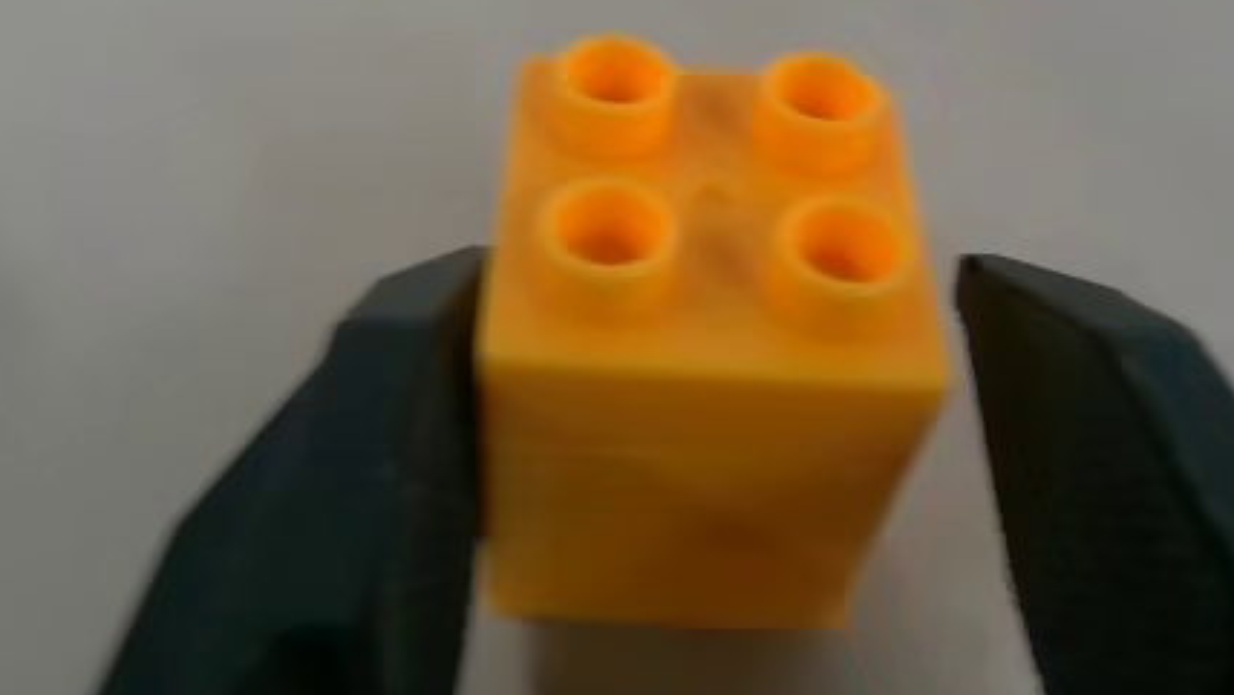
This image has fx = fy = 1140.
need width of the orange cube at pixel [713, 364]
3.2 cm
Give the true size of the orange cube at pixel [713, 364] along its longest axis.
4.6 cm
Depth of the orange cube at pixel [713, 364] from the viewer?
7.7 cm
